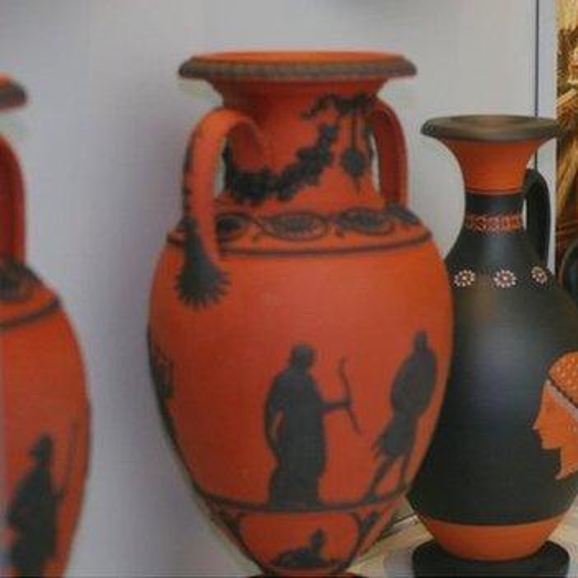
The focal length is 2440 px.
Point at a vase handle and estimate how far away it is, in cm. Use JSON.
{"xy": [201, 200], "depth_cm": 150.5}
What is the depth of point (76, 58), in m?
1.60
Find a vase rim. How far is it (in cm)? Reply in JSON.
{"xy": [297, 66], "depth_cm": 151.4}
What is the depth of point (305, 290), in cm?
150.8
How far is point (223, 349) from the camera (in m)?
1.52
